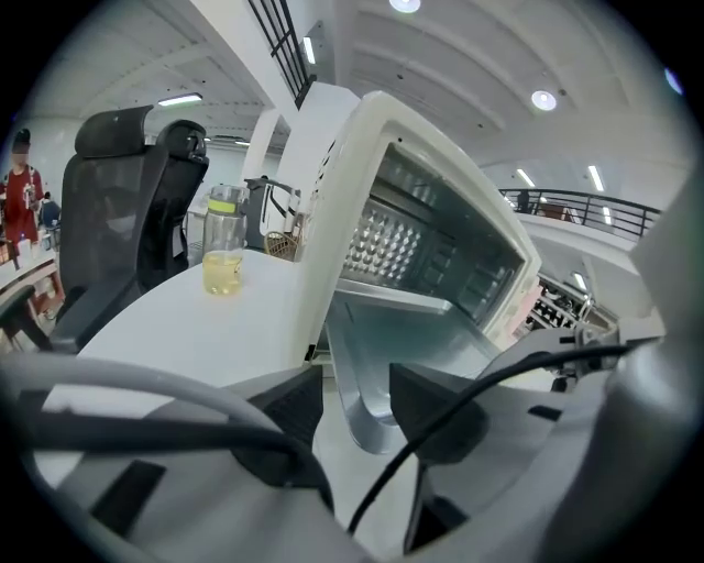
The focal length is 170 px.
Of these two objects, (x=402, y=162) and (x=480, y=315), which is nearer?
(x=402, y=162)

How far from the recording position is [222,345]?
0.157 m

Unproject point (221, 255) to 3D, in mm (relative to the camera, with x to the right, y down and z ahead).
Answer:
(-205, -41, 212)

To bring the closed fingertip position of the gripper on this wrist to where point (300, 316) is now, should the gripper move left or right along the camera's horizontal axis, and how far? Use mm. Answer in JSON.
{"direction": "left", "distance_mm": 51}

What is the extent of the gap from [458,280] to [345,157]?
1.200 ft

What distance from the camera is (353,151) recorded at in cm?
8.0

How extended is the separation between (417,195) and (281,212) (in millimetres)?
2730

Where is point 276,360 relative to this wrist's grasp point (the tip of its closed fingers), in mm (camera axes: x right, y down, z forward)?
(-100, 39, 64)

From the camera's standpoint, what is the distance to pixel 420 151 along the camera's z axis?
9.3 centimetres

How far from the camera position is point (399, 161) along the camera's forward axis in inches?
4.26

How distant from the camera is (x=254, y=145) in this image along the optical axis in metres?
2.046

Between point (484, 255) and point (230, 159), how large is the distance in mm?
5425

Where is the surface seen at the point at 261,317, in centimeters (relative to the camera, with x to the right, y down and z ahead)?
(-14.4, 5.5, 23.2)

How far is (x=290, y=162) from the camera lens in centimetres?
286.8

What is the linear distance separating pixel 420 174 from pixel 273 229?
2.722 meters

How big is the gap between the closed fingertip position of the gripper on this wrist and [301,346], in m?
0.067

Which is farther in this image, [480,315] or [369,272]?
[369,272]

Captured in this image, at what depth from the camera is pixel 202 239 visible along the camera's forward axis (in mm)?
199

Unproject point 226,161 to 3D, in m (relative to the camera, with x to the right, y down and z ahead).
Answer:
(-3.333, -3.146, 3.040)

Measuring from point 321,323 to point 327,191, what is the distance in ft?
0.338

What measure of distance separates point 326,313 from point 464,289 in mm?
328

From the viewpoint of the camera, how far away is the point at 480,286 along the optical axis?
0.959 feet

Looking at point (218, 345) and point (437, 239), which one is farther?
point (437, 239)

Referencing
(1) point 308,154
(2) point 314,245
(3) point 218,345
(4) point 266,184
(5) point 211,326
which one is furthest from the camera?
(1) point 308,154

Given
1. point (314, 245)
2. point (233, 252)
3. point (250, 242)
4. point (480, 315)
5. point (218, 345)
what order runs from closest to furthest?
point (314, 245) < point (218, 345) < point (233, 252) < point (480, 315) < point (250, 242)

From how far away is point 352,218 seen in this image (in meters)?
0.102

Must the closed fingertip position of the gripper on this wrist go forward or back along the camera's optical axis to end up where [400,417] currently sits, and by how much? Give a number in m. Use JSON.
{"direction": "back", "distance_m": 0.034}
